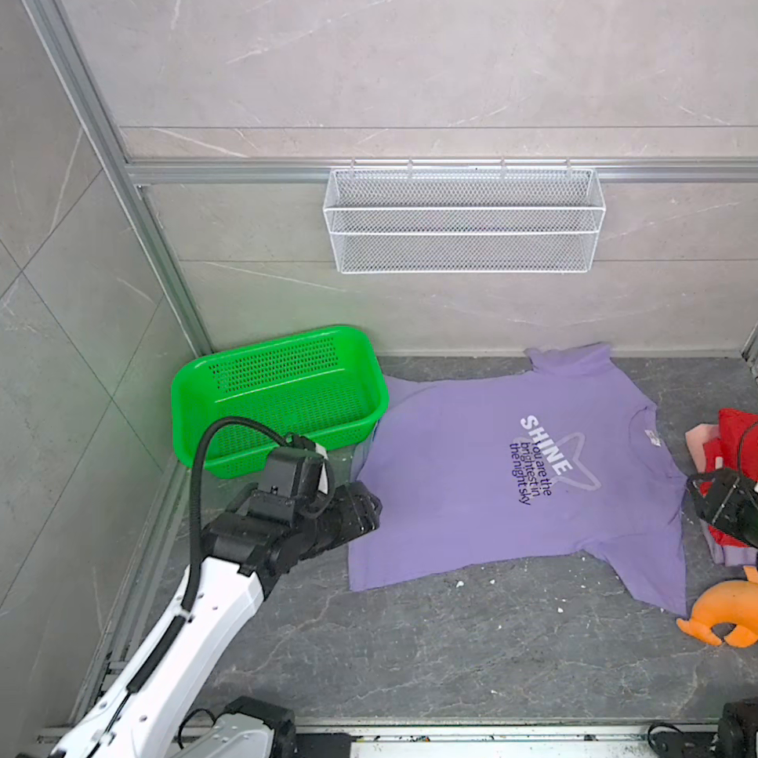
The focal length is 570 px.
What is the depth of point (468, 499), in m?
1.01
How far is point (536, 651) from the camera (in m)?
0.85
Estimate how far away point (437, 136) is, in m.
0.90
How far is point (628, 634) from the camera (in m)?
0.86
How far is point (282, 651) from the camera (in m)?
0.85
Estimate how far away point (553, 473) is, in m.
1.04
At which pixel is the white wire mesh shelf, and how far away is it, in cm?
(367, 226), 89.7 cm
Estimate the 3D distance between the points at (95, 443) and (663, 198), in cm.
101.3
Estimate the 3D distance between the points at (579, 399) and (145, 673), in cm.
91.1
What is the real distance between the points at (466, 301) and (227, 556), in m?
0.76
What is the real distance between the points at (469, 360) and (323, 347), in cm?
30.8
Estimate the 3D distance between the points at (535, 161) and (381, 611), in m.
0.76
